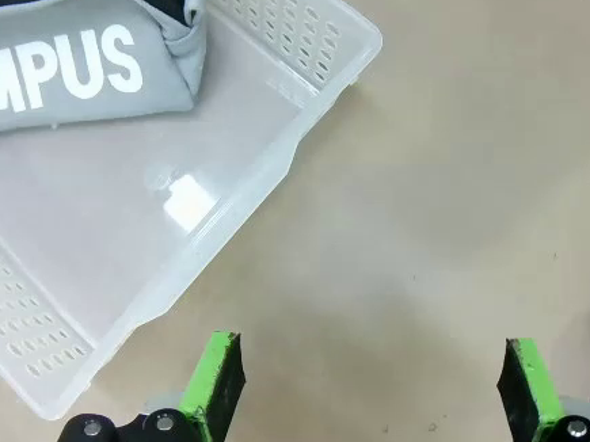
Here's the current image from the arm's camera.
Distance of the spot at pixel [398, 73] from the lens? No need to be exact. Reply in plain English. Close to 10 inches.
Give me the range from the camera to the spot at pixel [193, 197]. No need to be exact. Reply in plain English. Roughly 10 inches.
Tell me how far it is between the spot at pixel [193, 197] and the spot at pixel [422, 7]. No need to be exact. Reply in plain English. 7 inches or so.
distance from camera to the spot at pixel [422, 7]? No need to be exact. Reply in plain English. The depth is 10 inches.
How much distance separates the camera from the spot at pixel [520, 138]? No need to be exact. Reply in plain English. It's 10 inches away.
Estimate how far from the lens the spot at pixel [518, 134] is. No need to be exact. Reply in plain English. 10 inches or so.
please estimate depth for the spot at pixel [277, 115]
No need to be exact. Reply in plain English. It's 10 inches away.
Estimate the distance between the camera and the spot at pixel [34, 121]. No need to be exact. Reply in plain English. Roughly 10 inches from the viewpoint.
